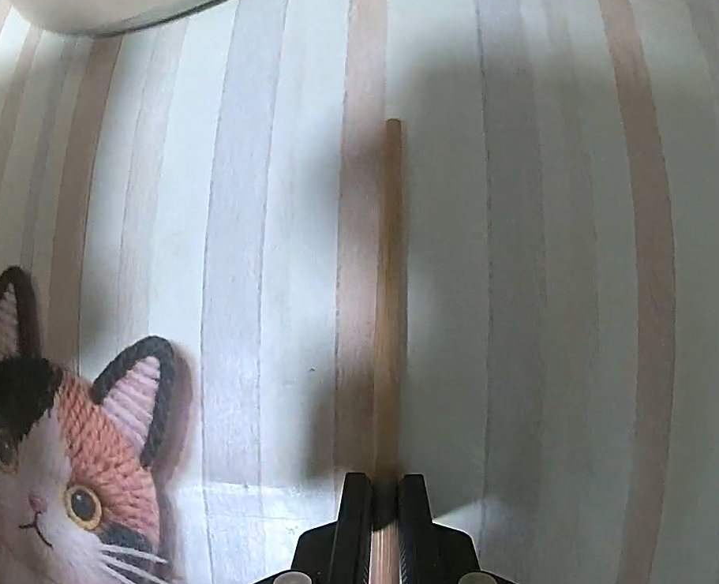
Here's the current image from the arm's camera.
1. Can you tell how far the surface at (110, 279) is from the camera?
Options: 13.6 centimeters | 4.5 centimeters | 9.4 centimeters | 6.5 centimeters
13.6 centimeters
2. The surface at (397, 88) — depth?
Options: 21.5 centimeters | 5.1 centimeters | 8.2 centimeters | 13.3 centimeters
13.3 centimeters
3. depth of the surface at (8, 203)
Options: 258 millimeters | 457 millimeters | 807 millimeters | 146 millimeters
146 millimeters
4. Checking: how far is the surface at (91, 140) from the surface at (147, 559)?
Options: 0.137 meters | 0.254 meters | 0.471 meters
0.137 meters
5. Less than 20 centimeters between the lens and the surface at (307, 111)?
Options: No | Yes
Yes
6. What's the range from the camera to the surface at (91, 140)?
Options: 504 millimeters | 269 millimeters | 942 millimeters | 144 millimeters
144 millimeters
